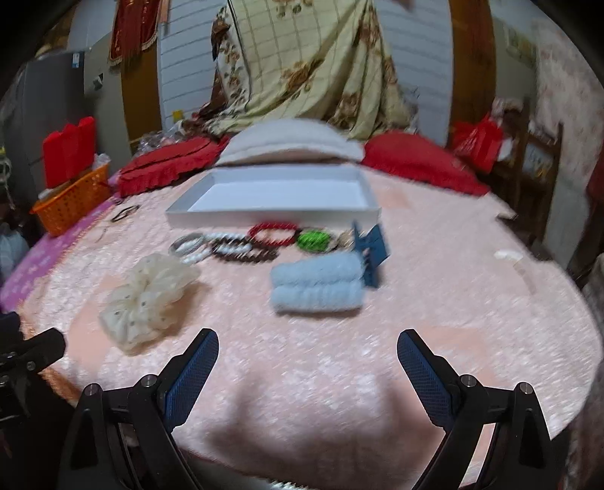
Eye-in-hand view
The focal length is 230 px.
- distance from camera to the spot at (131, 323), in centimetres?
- 16.6 cm from the camera.
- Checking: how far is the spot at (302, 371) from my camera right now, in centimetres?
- 16.8 cm or so.
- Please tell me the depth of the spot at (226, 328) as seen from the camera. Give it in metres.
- I'd say 0.198 m.
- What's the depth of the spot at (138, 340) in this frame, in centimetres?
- Maybe 16.6 cm.
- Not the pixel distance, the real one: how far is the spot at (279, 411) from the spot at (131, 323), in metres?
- 0.151 m or so.
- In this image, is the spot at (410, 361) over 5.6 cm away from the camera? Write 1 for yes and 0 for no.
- 1
